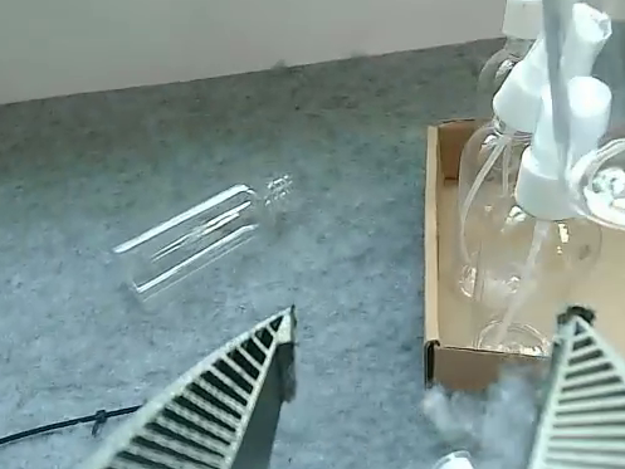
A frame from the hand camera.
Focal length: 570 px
[INFO] the spot at pixel (489,199) camera depth: 0.255m
[INFO] farther from lens, the spot at pixel (130,311) or the spot at pixel (533,104): The spot at pixel (130,311)
[INFO] depth to the spot at pixel (107,283): 0.332m
[INFO] the spot at pixel (454,458) camera distance: 0.225m
[INFO] lens-to-spot at pixel (430,391) distance: 0.258m
[INFO] camera depth of the spot at pixel (391,252): 0.321m
